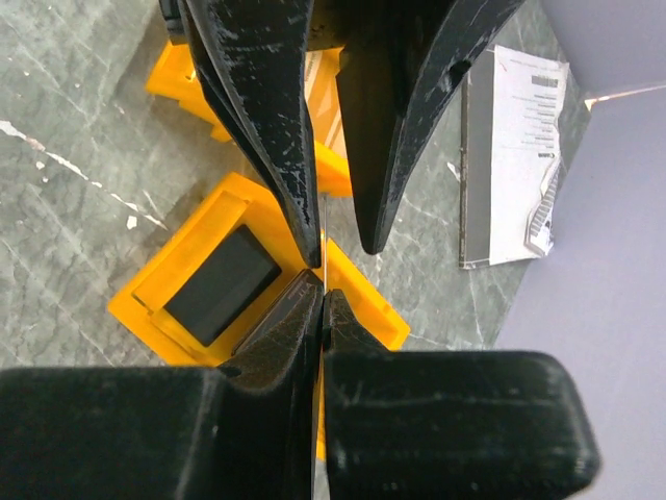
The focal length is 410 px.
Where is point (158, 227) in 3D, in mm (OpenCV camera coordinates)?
(-128, -14, 286)

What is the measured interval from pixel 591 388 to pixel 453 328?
0.16m

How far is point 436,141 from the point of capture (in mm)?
441

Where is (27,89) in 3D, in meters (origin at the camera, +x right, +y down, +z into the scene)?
(-0.183, -0.092, 0.237)

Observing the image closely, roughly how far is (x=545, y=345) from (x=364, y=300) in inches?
12.47

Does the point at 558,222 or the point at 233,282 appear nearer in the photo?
the point at 233,282

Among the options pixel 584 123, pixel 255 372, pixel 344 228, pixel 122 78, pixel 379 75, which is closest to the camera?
pixel 255 372

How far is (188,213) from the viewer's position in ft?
0.97

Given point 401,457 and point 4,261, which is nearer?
point 401,457

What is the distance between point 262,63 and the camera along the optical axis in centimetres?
8.3

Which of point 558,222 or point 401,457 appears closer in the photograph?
point 401,457

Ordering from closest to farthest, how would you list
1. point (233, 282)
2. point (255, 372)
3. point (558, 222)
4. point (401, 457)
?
point (401, 457) < point (255, 372) < point (233, 282) < point (558, 222)

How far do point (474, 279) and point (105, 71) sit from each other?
42.6 centimetres

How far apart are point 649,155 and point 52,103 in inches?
26.33

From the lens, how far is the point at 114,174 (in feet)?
0.88

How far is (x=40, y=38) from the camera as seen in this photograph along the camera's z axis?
0.779 ft

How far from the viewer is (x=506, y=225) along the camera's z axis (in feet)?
1.67

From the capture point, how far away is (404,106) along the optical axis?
4.35 inches

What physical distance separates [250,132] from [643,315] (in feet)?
1.67

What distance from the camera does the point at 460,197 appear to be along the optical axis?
47.2 cm

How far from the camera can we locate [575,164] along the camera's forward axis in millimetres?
619

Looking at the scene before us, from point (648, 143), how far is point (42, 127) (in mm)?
688

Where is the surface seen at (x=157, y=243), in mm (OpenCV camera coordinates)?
(-129, -3, 287)
